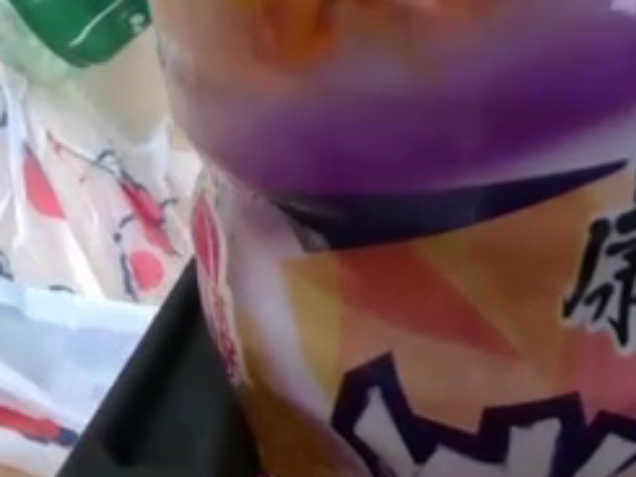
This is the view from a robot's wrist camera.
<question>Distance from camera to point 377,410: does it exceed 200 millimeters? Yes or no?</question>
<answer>no</answer>
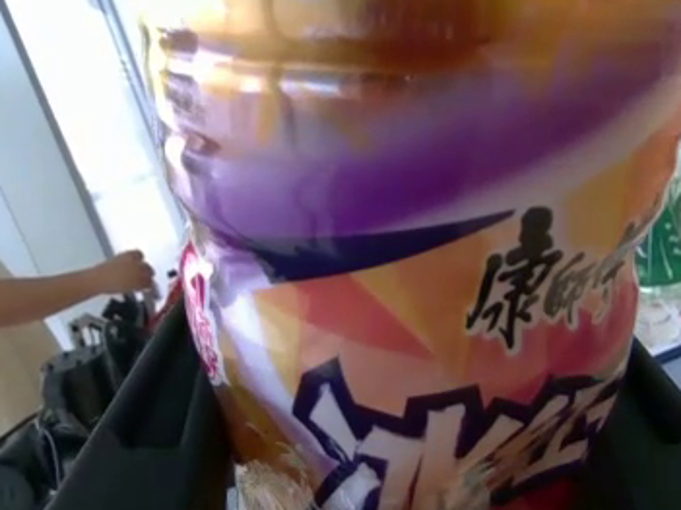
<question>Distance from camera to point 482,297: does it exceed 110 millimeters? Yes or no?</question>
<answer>no</answer>
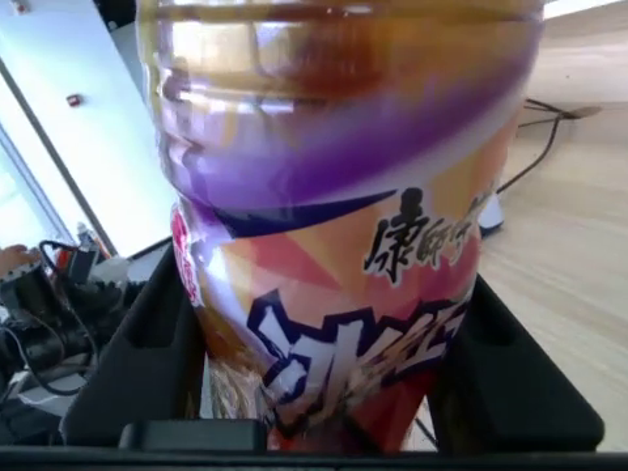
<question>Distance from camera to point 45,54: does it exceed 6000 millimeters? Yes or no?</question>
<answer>no</answer>
